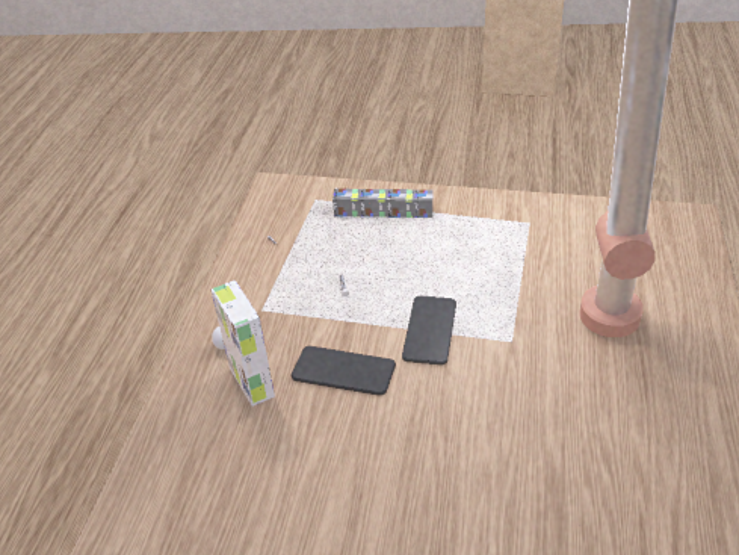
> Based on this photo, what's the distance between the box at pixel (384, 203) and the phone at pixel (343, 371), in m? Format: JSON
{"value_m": 0.42}
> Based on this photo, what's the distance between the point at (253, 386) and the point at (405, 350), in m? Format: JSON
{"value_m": 0.25}
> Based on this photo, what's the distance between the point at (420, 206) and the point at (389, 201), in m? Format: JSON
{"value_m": 0.06}
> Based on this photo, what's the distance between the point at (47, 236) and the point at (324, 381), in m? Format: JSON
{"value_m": 1.80}
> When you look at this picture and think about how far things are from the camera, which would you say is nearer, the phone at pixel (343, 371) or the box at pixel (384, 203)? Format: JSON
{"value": "phone"}
